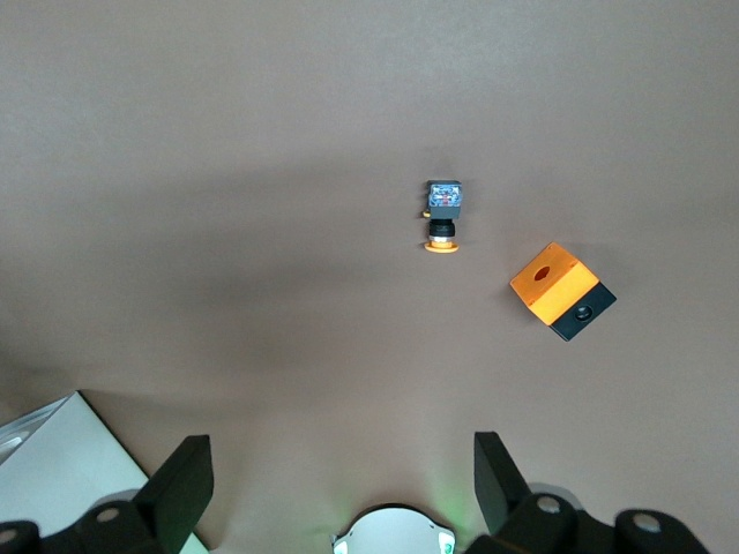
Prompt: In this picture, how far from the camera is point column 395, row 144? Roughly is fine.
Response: 48 cm

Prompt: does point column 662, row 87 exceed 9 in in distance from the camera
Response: yes

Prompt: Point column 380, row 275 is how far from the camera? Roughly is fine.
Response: 54 cm

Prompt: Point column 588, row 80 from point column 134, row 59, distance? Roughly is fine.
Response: 47 cm

